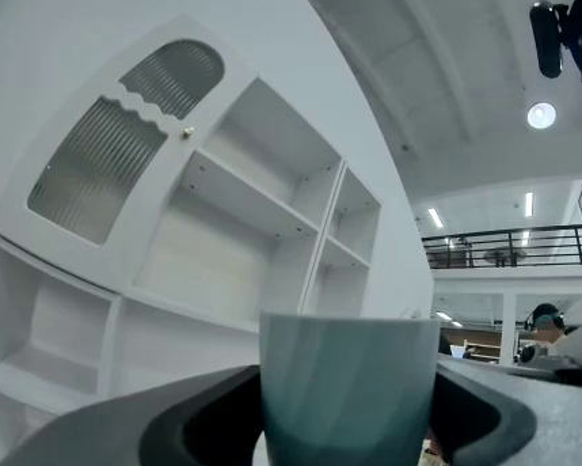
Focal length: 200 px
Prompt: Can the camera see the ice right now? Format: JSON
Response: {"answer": false}

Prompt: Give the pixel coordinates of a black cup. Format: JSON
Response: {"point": null}

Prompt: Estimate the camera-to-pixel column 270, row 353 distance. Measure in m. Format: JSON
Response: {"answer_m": 0.07}

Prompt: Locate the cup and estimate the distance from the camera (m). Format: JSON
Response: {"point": [346, 432], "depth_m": 0.05}

